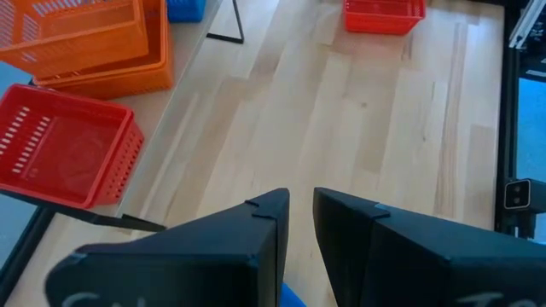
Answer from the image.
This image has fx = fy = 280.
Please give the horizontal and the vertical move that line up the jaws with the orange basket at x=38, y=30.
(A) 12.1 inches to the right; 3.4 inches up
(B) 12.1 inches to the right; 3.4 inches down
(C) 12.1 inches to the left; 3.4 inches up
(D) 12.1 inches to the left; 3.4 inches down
(C) 12.1 inches to the left; 3.4 inches up

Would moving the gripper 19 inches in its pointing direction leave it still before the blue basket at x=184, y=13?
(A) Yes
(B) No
(B) No

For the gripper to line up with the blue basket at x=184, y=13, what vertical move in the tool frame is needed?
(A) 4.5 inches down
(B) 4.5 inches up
(B) 4.5 inches up

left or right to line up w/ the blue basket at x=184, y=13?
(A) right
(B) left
(B) left

